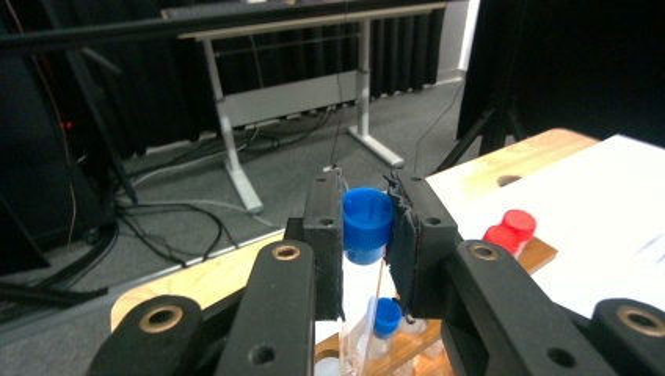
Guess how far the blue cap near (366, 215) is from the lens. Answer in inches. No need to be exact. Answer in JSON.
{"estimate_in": 4}
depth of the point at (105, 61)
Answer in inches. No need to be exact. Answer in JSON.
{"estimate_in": 44}
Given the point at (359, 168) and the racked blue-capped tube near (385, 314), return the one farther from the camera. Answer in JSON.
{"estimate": "point at (359, 168)"}
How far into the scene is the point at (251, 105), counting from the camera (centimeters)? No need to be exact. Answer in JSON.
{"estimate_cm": 160}
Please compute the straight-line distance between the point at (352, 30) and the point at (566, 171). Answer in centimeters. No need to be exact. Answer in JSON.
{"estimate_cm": 178}
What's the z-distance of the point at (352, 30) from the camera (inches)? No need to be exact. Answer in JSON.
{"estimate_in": 79}
